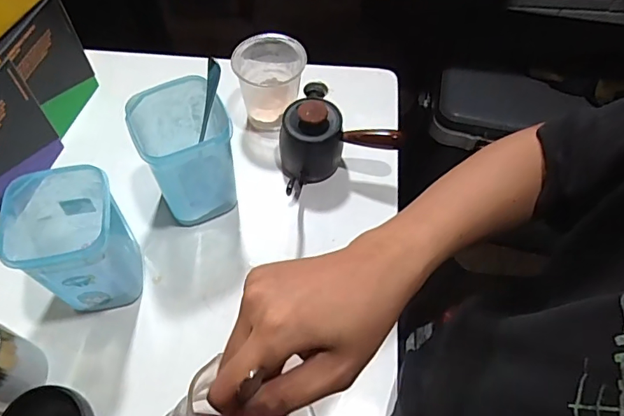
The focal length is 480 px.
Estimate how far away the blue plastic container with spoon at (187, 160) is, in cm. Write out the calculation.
Edge pixels: (161, 84), (219, 216)
Physical span across the line of sight ~ 16.7 cm
Apparent span = sqrt((219 - 161)**2 + (216 - 84)**2) = 144 px
Depth = focal length * physical span / apparent span = 480 * 16.7 / 144 = 55.7 cm
